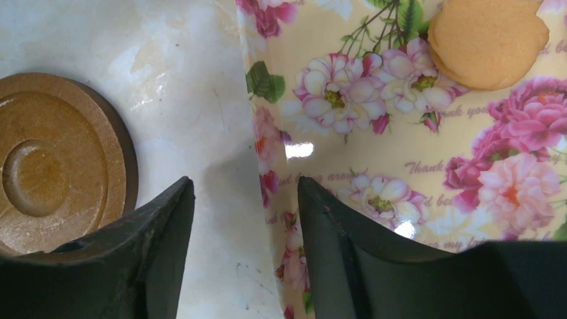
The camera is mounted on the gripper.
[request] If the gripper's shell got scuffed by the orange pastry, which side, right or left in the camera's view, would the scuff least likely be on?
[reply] Left.
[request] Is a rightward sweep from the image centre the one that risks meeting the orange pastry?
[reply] Yes.
